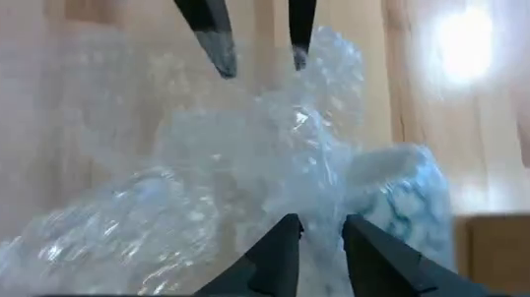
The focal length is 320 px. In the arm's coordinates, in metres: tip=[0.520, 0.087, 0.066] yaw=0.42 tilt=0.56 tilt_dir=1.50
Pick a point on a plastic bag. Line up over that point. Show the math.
Plastic bag: at (251, 160)
Going straight down, the gripper lands at: (278, 227)
Error right in the picture ≈ -0.017 m
Error up in the picture ≈ 0.037 m
Picture right, in the arm's axes = (cos(yaw), sin(yaw)) = (cos(0.42), sin(0.42)) = (0.913, 0.408)
Picture up, in the arm's axes = (-sin(yaw), cos(yaw)) = (-0.408, 0.913)
Move = error right × picture right + error up × picture up = -0.017 × (0.913, 0.408) + 0.037 × (-0.408, 0.913) = (-0.031, 0.027) m
New position = tip + move = (0.520, 0.087) + (-0.031, 0.027) = (0.489, 0.114) m
Length of the move = √((-0.031)² + 0.027²) = 0.041 m
Lined up before moving (within 0.02 m)? 0.041 ≥ 0.02, so no
